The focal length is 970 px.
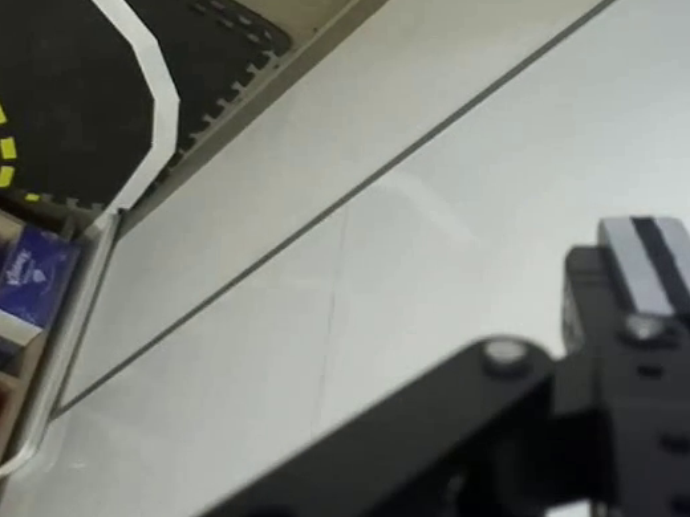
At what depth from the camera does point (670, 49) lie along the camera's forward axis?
1.04 m

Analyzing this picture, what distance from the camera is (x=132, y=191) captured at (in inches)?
93.04

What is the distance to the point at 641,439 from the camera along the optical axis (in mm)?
98

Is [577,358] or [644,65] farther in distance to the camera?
[644,65]

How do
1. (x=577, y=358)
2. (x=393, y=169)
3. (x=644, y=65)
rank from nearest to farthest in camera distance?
(x=577, y=358), (x=644, y=65), (x=393, y=169)

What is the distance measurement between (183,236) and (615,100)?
120.4cm

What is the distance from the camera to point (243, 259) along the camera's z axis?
70.01 inches

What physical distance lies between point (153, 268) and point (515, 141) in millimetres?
1123

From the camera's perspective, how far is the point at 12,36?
1998mm

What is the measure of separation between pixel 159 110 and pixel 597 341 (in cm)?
208.6

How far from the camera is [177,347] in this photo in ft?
5.89

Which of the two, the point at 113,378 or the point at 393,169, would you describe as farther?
the point at 113,378

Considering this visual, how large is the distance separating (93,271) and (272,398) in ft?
3.67

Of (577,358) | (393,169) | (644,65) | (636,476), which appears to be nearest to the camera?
(636,476)

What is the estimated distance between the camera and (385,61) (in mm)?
1706

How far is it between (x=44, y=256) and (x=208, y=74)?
2.199 feet

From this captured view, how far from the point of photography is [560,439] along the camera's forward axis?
0.399 ft

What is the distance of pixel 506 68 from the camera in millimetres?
1340

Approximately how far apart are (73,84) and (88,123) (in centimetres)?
11.7

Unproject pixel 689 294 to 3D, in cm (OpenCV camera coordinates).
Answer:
(5.0, 0.5, 13.9)

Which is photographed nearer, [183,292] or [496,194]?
[496,194]

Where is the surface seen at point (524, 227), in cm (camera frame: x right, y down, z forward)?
(20.9, -3.6, 111.6)

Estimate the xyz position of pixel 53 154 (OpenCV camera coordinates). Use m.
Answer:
(-0.651, -0.239, 2.273)
